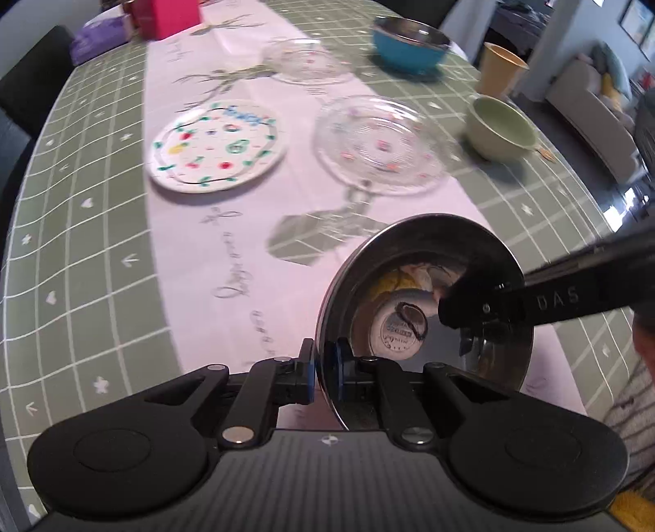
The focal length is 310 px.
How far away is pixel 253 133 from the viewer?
11.50 inches

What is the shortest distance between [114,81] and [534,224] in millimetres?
673

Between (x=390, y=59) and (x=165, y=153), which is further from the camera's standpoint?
(x=390, y=59)

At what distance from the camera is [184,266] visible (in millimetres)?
228

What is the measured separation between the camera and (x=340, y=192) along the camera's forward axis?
272 mm

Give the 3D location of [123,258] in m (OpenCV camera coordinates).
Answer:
(-0.180, -0.014, 0.225)

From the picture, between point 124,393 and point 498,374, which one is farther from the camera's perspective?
point 124,393

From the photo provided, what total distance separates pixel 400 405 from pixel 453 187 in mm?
275

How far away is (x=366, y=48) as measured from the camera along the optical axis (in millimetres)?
426

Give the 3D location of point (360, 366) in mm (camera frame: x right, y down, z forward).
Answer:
(12, 34, 108)

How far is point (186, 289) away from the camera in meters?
0.22

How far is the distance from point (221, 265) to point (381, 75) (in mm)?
365

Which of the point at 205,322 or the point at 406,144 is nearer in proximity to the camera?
the point at 205,322

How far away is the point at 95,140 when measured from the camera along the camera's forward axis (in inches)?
11.35

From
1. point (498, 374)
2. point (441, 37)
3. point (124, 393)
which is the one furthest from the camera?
point (441, 37)

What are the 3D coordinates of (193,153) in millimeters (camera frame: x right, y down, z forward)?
(-138, -123, 275)

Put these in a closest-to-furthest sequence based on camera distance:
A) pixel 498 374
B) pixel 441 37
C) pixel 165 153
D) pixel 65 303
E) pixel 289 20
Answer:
pixel 498 374
pixel 65 303
pixel 165 153
pixel 441 37
pixel 289 20

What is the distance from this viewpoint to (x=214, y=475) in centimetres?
4.6

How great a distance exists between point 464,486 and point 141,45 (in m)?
0.79

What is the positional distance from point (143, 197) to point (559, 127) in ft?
9.12

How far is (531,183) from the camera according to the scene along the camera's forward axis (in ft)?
1.04

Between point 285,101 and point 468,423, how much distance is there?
37.2 centimetres

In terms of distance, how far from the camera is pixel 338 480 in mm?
47
